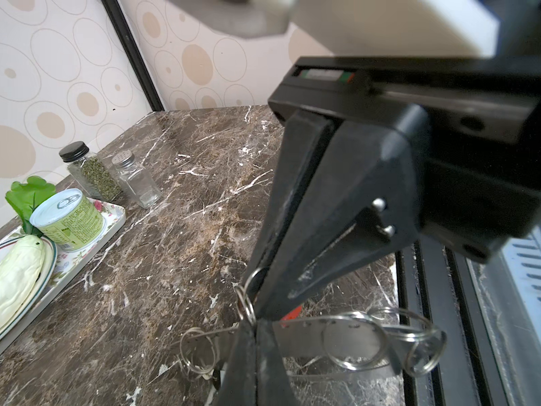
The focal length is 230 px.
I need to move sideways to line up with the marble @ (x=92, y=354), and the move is 17.3 cm left.
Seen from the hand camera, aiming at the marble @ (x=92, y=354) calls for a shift down.
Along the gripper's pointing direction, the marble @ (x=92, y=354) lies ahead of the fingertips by 9.3 cm.
